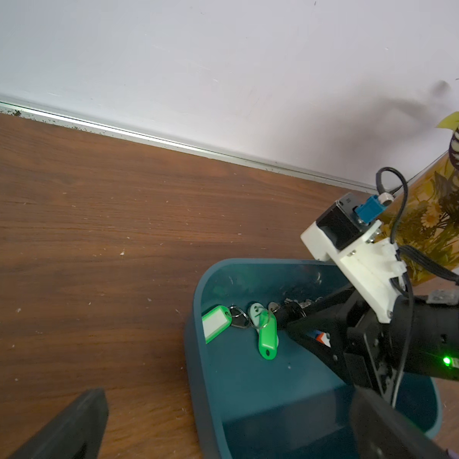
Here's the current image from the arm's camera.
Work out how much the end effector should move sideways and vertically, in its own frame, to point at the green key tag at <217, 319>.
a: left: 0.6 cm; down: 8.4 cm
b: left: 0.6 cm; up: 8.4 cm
a: left: 0.6 cm; down: 8.4 cm
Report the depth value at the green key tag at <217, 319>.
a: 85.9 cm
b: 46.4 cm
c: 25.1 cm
c: 25.1 cm
